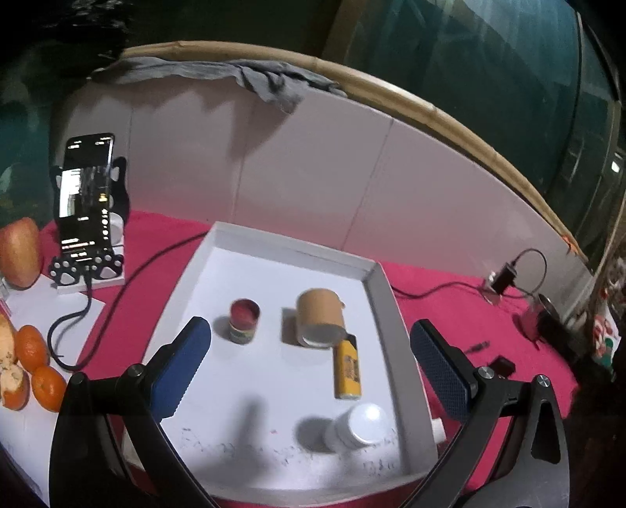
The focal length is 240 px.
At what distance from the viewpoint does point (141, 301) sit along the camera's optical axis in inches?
8.58

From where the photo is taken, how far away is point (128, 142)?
0.863 ft

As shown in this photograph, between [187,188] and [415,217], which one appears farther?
[415,217]

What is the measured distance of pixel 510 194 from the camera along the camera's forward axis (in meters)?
0.398

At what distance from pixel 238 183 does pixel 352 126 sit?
0.189 m

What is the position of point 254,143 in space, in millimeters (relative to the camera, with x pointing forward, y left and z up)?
(306, 76, 158)

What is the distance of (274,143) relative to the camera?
0.310m

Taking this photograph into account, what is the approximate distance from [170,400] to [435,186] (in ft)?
1.480

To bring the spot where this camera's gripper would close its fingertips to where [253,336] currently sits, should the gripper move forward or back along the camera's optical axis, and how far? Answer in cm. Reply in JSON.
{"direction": "forward", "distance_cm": 10.2}

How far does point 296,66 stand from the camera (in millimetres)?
260

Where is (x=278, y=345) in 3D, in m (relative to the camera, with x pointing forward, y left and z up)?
(0.239, 0.032, -0.094)

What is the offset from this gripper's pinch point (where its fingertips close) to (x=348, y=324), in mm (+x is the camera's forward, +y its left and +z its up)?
(164, -51, -53)

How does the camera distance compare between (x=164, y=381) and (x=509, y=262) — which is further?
(x=509, y=262)

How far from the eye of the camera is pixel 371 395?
21.7 cm

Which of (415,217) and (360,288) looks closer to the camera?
(360,288)

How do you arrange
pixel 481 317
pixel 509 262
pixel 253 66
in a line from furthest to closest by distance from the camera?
pixel 509 262 > pixel 481 317 > pixel 253 66

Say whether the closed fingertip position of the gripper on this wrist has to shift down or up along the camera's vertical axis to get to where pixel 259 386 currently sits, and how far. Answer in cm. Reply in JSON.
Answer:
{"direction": "down", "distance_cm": 8.6}

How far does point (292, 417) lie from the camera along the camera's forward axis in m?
0.178

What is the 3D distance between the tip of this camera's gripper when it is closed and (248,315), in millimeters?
106

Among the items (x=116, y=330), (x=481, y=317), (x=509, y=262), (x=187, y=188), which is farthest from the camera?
(x=509, y=262)

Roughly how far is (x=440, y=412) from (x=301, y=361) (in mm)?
185

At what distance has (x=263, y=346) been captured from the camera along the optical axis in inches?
9.18

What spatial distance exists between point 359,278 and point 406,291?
96 millimetres

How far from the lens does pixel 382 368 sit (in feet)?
0.824

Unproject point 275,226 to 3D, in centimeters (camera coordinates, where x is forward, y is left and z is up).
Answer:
(38.8, 5.5, 4.9)

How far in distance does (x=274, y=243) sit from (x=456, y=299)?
0.377 metres
